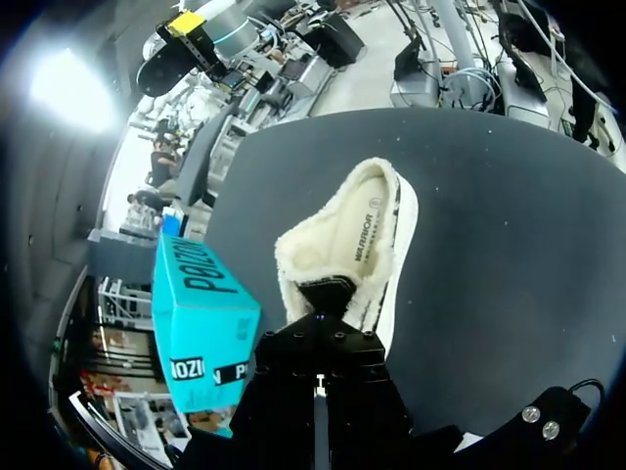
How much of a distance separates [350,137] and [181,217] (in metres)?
1.29

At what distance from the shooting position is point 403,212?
18.3 centimetres

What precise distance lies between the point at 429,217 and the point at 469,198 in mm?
51

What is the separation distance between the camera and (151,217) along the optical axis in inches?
116.92

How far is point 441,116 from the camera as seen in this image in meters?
0.20

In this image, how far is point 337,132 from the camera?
0.31 m

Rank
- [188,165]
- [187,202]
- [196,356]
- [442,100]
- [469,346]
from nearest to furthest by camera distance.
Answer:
[469,346]
[196,356]
[442,100]
[187,202]
[188,165]

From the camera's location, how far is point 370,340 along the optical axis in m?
0.08

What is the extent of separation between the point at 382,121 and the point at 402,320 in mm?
265

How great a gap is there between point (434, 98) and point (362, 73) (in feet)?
3.60

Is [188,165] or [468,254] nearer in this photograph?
[468,254]

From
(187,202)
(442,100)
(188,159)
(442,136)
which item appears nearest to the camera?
(442,136)

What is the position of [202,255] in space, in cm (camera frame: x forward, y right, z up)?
(46.8, -29.7, -3.5)

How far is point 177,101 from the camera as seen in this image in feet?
4.58

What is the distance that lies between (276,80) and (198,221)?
1781 millimetres

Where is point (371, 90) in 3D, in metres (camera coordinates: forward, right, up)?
(1.252, 0.401, 1.164)

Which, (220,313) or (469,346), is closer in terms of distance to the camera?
(469,346)

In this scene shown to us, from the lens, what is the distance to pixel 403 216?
18.3cm

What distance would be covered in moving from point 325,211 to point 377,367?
157mm

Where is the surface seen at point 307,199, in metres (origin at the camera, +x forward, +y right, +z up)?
(0.322, -0.018, 0.066)

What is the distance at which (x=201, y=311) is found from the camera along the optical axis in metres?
0.26

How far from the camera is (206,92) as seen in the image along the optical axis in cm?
255.5

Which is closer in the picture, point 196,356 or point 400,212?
point 400,212
